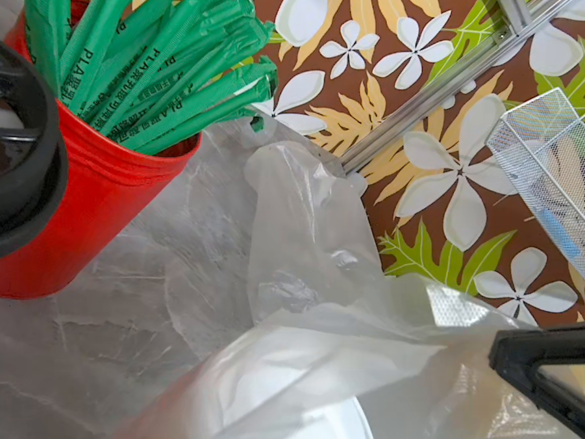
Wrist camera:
Question: What's the distance from my viewpoint to point column 117, row 95?
1. 26 mm
2. 56 mm
3. 260 mm
4. 121 mm
Answer: 3.

Question: What's the camera's distance to point column 80, row 344?
1. 310 mm
2. 141 mm
Answer: 1.

Question: Let me know the depth of point column 15, row 278.
1. 474 mm
2. 277 mm
Answer: 2.

Question: Point column 476, row 0 from point column 15, row 278, distance?
1. 221 mm
2. 404 mm
3. 737 mm
4. 121 mm
Answer: 3.

Question: What distance separates point column 261, row 75 from the camera?
1. 474 mm
2. 263 mm
3. 857 mm
4. 145 mm
Answer: 2.

Question: In this picture, how far from the camera is point column 476, row 0?
1. 232 mm
2. 132 mm
3. 713 mm
4. 407 mm
Answer: 3.

Question: In this picture, how far from the camera is point column 69, row 309?
1. 662 mm
2. 317 mm
3. 2880 mm
4. 1381 mm
Answer: 2.

